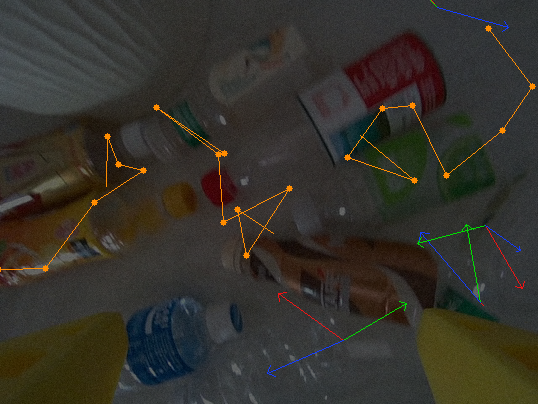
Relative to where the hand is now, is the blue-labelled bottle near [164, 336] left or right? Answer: left
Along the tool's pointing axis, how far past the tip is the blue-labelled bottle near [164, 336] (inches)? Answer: 4.5 inches
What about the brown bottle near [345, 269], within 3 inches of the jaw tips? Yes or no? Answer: no
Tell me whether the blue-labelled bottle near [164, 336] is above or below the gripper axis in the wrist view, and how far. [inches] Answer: 5.2 inches down
